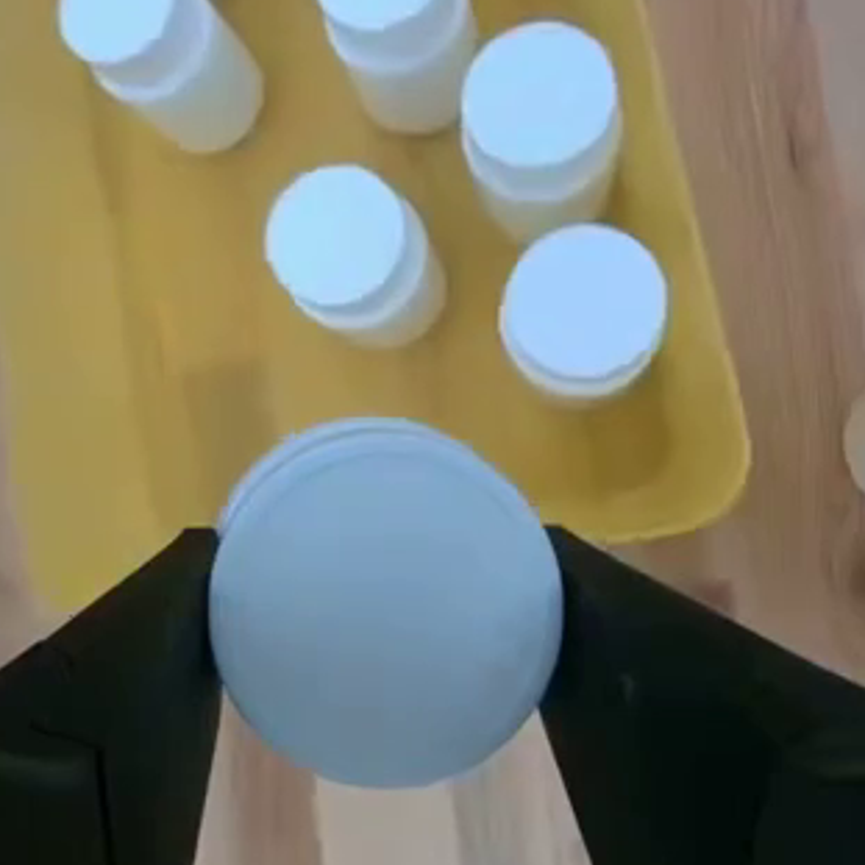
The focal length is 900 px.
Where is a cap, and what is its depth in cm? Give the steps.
Position in the image: (385, 585)
Endpoints: (385, 421), (385, 785)
Apparent size = 785 - 421 = 364 px
Physical size ≈ 3.5 cm
Depth = focal length × physical size / apparent size = 900 × 3.5 / 364 = 8.7 cm
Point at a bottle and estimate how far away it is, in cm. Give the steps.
Position in the image: (143, 29)
Endpoints: (113, 96), (207, 2)
Apparent size = √((207 - 113)² + (96 - 2)²) = 133 px
Physical size ≈ 3.8 cm
Depth = focal length × physical size / apparent size = 900 × 3.8 / 133 = 25.7 cm
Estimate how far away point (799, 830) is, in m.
0.056
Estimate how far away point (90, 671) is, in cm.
6.8
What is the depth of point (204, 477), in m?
0.304
